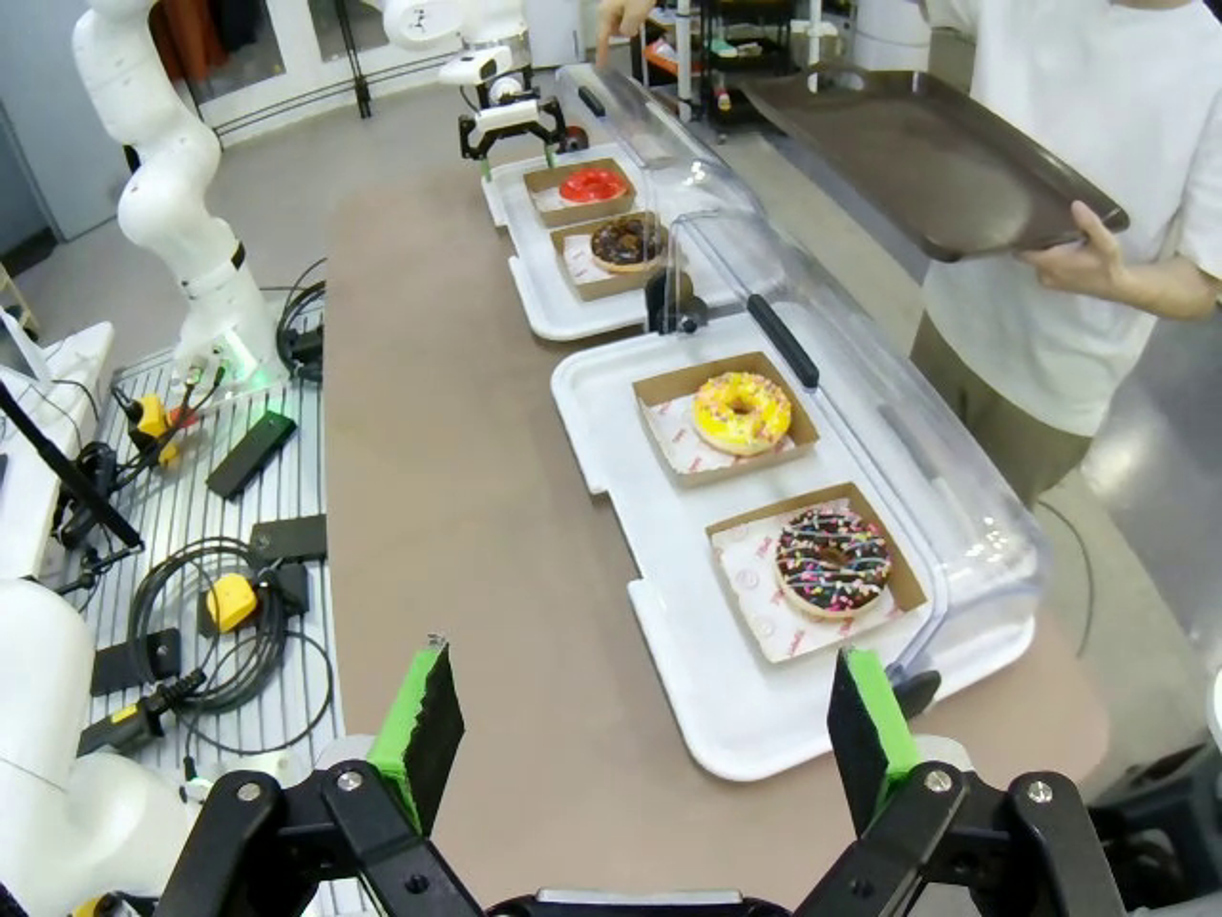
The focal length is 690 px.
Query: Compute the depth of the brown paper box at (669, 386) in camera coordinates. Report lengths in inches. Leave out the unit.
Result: 27
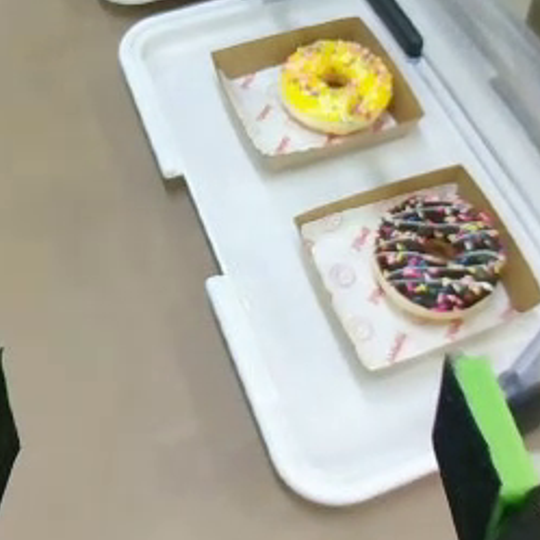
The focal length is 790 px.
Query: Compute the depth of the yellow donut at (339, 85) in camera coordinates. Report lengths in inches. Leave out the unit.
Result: 26
